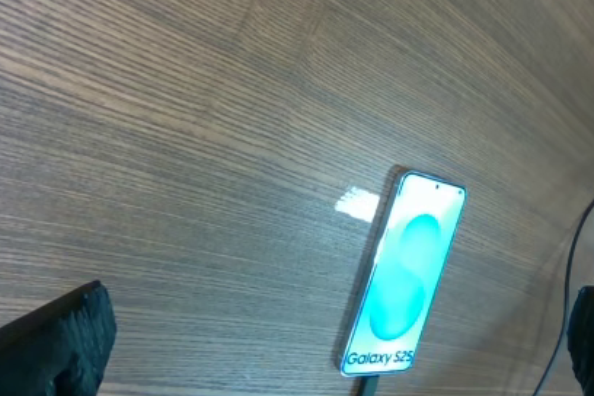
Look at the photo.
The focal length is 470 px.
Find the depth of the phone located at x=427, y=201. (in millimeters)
Close to 331 millimeters.
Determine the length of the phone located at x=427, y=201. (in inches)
I'd say 5.7 inches.
